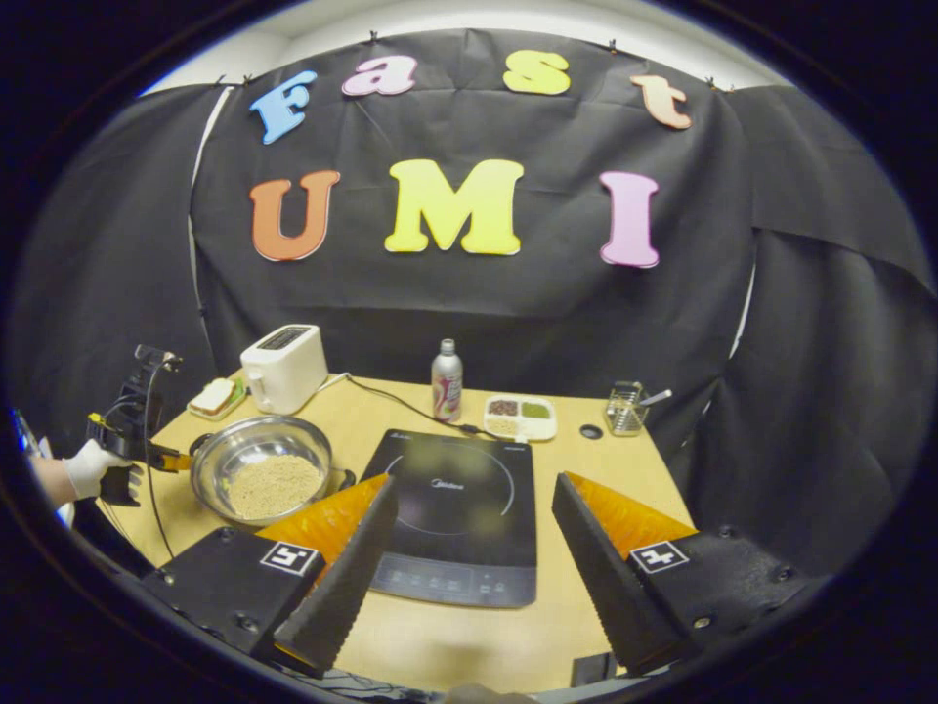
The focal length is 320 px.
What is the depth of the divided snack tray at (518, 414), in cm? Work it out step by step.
Physical span ≈ 16.6 cm
Edge pixels: (483, 413), (556, 421)
Span in the image = √((556 − 483)² + (421 − 413)²) = 73 px
Distance = focal length × physical span ÷ span in the image = 320 × 16.6 ÷ 73 = 72.8 cm
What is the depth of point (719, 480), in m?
0.66
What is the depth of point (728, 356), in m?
0.76
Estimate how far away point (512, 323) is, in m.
0.85
